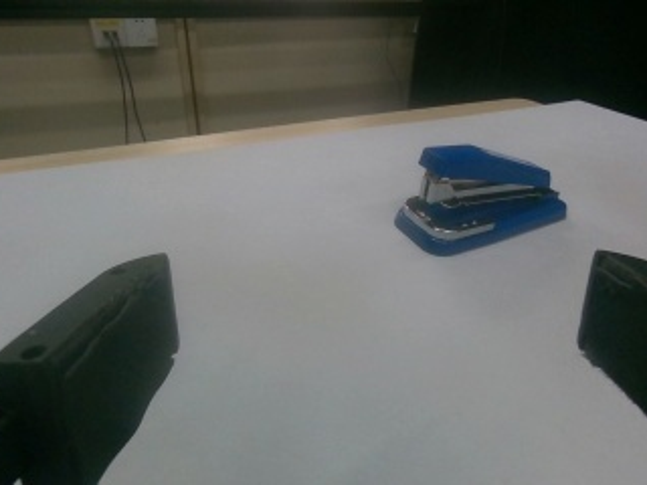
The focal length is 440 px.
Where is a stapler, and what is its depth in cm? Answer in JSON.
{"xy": [486, 199], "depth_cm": 30.7}
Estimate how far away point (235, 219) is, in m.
0.32
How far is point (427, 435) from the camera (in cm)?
18.0
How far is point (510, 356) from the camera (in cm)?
21.8
